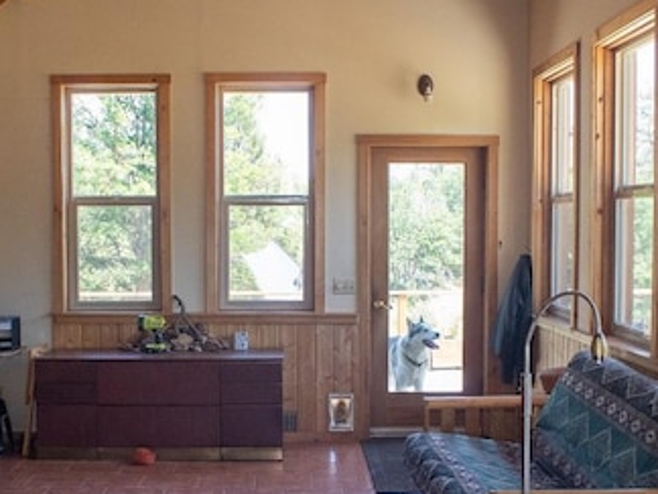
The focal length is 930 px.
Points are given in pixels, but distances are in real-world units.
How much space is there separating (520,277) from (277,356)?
1.75 meters

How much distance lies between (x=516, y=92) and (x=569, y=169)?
0.82 metres

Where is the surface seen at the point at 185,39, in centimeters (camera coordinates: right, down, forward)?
(-98, -141, 641)

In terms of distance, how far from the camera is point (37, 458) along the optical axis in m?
5.93

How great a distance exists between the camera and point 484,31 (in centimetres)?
649

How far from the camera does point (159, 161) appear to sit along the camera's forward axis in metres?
6.40

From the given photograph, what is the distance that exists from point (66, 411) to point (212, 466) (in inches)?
40.3

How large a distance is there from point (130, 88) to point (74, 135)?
0.52 metres

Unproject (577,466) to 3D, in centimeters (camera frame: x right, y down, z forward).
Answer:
(104, 91, 383)

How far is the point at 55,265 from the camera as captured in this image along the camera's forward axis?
20.9ft

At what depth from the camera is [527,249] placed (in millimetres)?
6519

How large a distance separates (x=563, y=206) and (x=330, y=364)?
6.25ft

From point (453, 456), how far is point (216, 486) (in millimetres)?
1717

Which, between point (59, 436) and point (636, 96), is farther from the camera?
point (59, 436)

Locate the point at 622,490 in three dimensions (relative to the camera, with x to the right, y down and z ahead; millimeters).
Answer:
(1019, 847, 3192)

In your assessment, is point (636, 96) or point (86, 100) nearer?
point (636, 96)

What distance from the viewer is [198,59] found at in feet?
21.0

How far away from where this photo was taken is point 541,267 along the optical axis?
6.25 metres

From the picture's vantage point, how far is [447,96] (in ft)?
21.3

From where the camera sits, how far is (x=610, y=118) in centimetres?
507

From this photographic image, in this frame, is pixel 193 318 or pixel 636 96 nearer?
pixel 636 96
